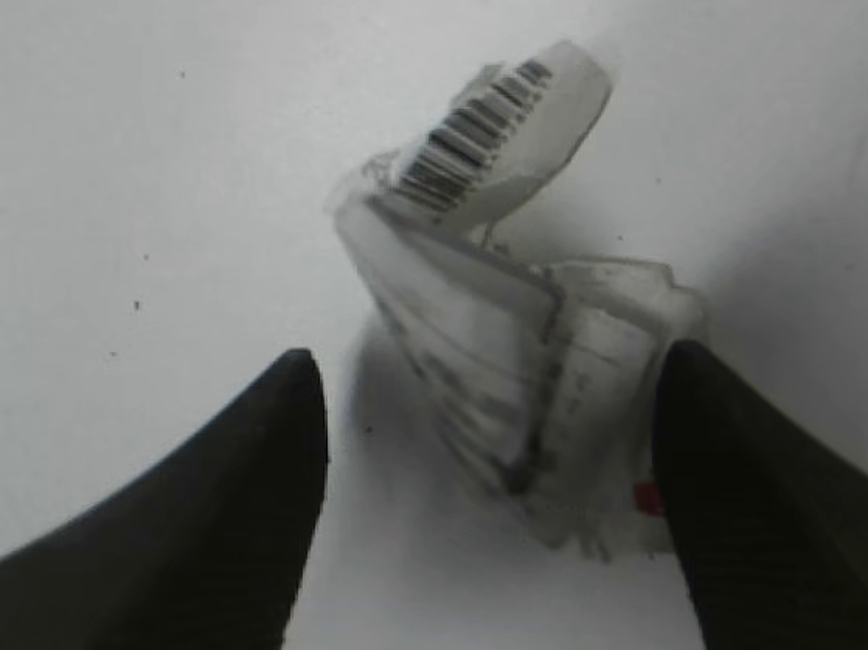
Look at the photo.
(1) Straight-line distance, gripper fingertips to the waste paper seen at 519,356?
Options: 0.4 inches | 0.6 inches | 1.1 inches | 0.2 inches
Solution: 1.1 inches
